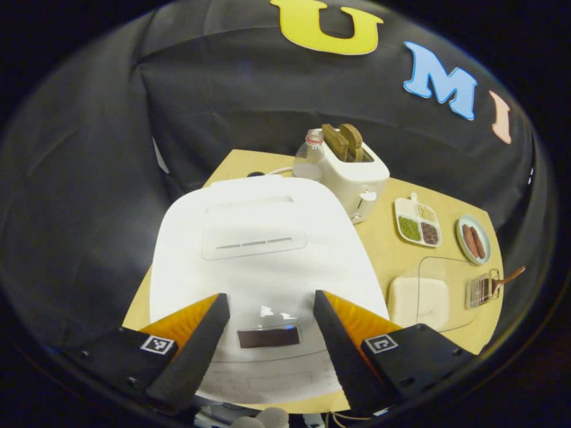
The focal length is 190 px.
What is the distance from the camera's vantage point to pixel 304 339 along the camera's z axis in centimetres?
14.2

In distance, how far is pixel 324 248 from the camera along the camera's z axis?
0.214m

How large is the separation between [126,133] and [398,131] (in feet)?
3.390

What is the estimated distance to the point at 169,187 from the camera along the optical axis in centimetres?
81.3

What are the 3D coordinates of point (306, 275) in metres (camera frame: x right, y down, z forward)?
(0.023, 0.074, 0.191)

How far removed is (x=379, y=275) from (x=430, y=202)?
0.419m

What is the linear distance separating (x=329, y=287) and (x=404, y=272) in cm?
34.0

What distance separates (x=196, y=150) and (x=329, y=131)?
0.581 m

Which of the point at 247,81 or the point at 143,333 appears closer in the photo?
the point at 143,333

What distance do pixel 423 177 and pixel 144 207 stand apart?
1.275 m

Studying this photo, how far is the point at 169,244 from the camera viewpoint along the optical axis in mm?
209

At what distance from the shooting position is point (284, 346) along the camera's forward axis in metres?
0.137

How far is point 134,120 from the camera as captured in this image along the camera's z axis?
476mm

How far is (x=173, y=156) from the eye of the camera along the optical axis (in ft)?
2.418

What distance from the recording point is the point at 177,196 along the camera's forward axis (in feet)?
2.887

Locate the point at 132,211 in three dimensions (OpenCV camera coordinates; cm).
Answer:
(-64.3, -1.6, 61.5)

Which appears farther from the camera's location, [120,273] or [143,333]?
[120,273]

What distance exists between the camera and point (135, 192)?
606 mm

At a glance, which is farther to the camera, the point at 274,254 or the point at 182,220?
the point at 182,220

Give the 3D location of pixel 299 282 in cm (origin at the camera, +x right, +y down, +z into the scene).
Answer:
(1.5, 8.0, 18.6)

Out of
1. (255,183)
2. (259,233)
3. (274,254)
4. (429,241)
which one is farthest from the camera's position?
(429,241)

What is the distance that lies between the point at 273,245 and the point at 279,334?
0.113 meters

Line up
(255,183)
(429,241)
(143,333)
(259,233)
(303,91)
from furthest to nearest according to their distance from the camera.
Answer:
(303,91)
(429,241)
(255,183)
(259,233)
(143,333)
